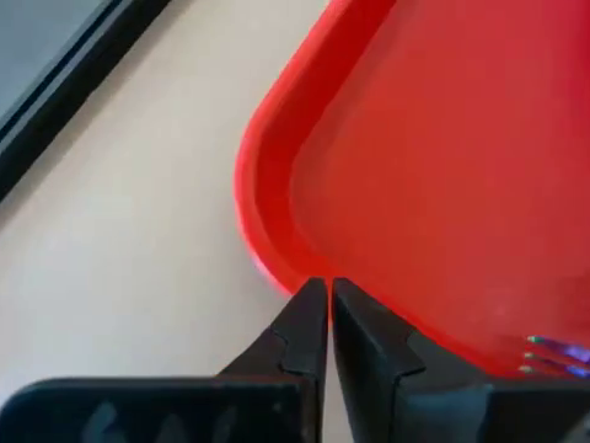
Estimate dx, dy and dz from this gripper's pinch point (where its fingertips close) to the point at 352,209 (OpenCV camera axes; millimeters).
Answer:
(18, -26, 86)

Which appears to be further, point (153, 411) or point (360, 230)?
point (360, 230)

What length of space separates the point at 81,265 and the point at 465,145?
0.21 m

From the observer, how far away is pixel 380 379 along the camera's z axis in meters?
0.06

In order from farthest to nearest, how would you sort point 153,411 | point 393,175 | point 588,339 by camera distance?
point 393,175 → point 588,339 → point 153,411

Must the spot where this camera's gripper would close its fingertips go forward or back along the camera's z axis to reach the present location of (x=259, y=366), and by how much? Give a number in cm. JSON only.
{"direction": "back", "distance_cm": 4.9}

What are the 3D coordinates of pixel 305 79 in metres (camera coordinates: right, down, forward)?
(0.005, -0.069, 0.193)

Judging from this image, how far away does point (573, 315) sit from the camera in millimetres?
162

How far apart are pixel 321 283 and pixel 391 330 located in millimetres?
31

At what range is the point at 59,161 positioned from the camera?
0.25m

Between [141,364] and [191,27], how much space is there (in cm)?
20.4

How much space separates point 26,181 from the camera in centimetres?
24.8

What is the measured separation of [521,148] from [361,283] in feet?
0.33

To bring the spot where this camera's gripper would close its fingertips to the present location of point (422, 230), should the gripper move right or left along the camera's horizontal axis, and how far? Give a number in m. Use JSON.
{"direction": "right", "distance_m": 0.050}

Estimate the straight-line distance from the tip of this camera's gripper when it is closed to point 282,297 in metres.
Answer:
0.09

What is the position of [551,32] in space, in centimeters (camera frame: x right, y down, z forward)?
(12.8, -9.5, 19.9)

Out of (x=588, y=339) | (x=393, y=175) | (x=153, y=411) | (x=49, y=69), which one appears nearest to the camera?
(x=153, y=411)

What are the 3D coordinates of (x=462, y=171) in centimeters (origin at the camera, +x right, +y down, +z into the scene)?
(8.0, -2.4, 19.0)

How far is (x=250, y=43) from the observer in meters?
0.24

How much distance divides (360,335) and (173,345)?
14.9cm

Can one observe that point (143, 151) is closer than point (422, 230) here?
No

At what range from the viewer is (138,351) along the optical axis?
7.88 inches

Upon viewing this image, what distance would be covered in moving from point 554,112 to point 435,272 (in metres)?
0.10

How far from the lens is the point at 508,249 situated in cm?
17.6

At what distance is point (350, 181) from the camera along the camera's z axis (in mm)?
200

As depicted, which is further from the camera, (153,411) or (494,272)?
(494,272)

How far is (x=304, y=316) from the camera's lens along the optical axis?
0.261 feet
